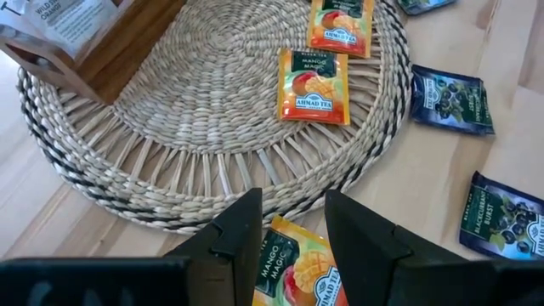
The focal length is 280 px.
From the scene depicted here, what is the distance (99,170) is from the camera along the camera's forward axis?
0.231 m

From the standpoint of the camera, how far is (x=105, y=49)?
224 mm

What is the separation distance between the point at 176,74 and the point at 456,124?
0.884 feet

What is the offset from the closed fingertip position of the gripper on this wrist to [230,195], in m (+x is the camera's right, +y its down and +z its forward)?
(-0.045, 0.014, 0.116)

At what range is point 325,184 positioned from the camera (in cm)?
23.2

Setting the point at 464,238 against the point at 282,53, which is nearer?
the point at 464,238

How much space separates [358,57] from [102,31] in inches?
9.11

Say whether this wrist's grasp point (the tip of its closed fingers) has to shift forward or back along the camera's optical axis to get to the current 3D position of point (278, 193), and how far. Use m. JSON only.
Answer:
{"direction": "forward", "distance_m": 0.119}

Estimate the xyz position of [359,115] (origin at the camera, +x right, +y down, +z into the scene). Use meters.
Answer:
(0.080, -0.038, 0.257)

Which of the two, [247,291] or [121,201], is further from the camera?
[121,201]

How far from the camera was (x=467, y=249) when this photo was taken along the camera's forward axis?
0.716 ft

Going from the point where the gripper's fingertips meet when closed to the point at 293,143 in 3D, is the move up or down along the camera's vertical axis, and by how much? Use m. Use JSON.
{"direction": "up", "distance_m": 0.030}

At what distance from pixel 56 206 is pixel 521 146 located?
0.410 m

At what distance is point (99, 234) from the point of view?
21.5 centimetres

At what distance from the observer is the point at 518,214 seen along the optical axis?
22.7 cm

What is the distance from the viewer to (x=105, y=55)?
0.226 m

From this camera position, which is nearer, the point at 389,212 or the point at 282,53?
the point at 389,212

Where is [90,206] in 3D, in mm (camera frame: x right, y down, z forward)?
(-149, 41, 222)

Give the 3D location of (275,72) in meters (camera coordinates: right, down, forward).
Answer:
(0.002, -0.081, 0.269)

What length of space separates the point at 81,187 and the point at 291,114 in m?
0.187

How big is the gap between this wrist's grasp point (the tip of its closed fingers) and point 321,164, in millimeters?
133

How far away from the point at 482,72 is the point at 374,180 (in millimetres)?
173

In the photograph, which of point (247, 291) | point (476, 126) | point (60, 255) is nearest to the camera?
point (247, 291)

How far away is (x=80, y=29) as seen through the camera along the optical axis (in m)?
0.222

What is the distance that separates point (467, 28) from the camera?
30.0cm

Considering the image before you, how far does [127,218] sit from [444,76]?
319 millimetres

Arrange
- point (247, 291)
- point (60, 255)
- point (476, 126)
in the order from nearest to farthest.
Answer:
point (247, 291), point (60, 255), point (476, 126)
